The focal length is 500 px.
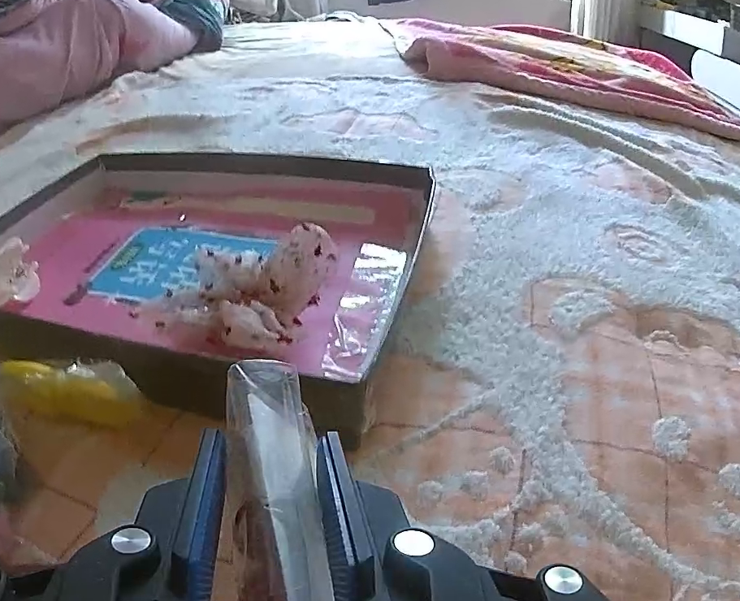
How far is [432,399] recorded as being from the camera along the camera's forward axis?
22.5 cm

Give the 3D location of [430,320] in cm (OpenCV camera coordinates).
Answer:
(3.4, 1.1, 27.4)

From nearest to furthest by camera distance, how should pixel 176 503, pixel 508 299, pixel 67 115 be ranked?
pixel 176 503 → pixel 508 299 → pixel 67 115

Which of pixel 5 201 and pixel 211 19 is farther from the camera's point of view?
pixel 211 19

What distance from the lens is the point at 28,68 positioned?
0.646 meters

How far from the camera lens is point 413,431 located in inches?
8.19

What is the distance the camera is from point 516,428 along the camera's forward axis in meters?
0.210

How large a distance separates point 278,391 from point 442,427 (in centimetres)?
11.0

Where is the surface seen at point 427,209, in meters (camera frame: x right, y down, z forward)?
(0.036, -0.054, 0.299)

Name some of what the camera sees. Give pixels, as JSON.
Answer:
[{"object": "clear sleeve", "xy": [275, 439]}]

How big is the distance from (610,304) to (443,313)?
11.2 cm

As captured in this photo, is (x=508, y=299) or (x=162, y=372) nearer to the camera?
(x=162, y=372)

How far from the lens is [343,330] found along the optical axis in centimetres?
25.9

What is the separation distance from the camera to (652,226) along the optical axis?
38.0 centimetres

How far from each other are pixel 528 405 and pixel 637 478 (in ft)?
0.208

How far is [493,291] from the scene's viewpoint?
29.8cm

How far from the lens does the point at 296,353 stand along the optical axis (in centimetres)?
24.3
